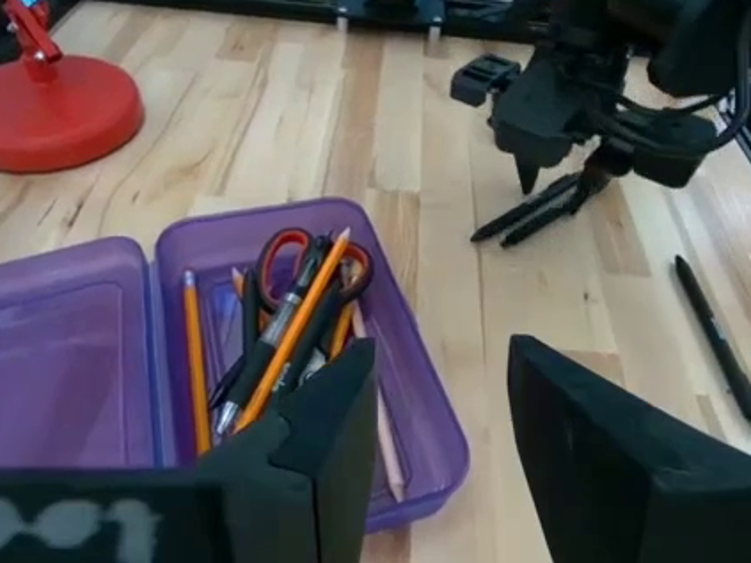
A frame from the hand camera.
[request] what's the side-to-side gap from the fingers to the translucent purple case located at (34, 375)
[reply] About 8.6 inches to the left, I think.
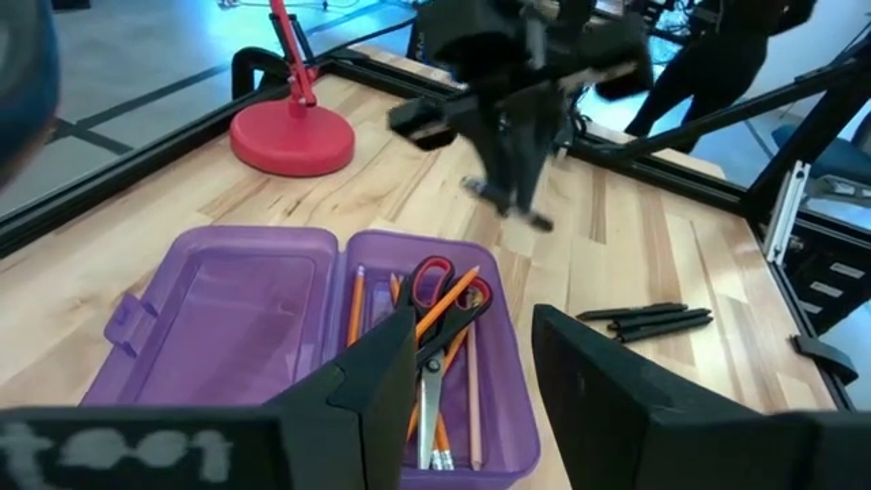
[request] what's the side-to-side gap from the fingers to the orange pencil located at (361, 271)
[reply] About 3.2 inches to the left, I think.
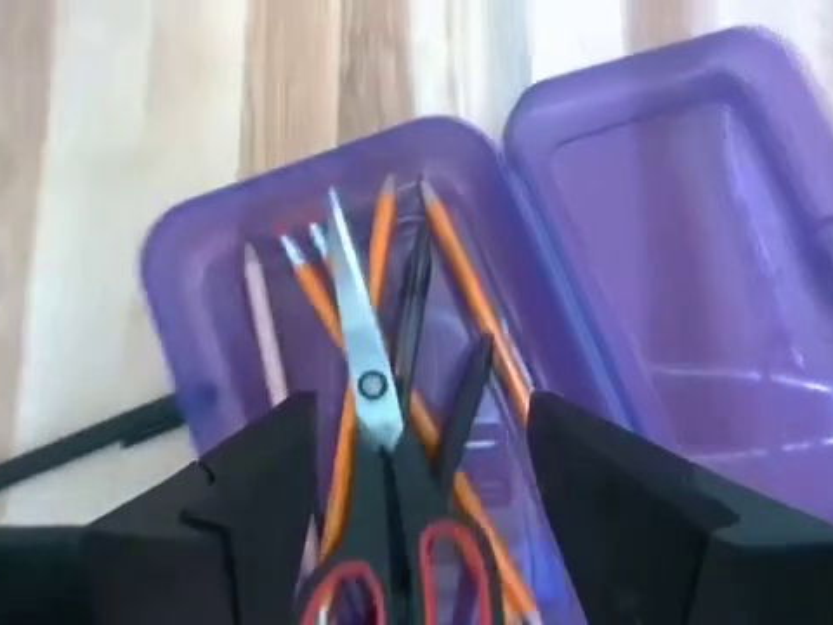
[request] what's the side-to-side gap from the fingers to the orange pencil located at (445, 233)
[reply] About 0.8 inches to the right, I think.
